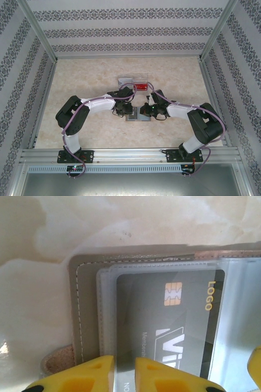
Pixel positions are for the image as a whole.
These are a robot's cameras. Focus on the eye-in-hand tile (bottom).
What depth does the camera see the dark grey credit card at 167,317 at in cm? roughly 10.1 centimeters
What is the depth value of the surface at 74,249 in cm? roughly 8.0 centimeters
how far away is the dark grey credit card at 167,317 from the surface at 225,202
(Unit: cm) roughly 6.3 centimeters
what depth is the surface at 197,274 at
(Unit: cm) roughly 10.1 centimeters
The surface at 39,312 is how far from the camera in cm? roughly 8.3 centimeters
What's the distance to the surface at 118,321 from the camera position in cm? roughly 9.2 centimeters
